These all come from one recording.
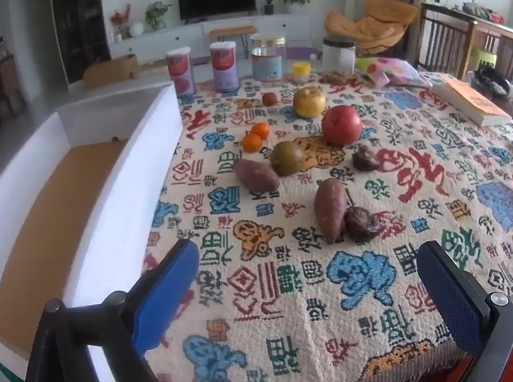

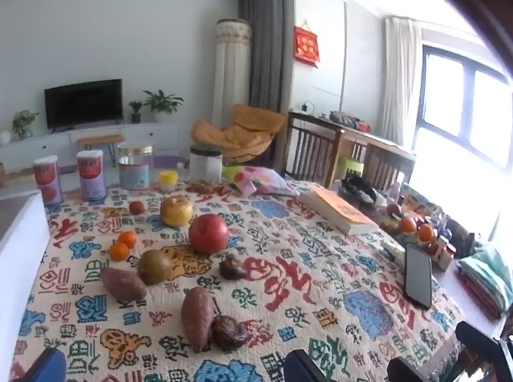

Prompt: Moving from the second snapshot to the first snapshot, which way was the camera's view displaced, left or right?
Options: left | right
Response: left

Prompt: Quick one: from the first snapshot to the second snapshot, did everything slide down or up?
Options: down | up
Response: down

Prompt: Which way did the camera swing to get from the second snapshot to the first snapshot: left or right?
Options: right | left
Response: left

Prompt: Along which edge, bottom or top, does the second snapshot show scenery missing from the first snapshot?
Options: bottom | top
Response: top

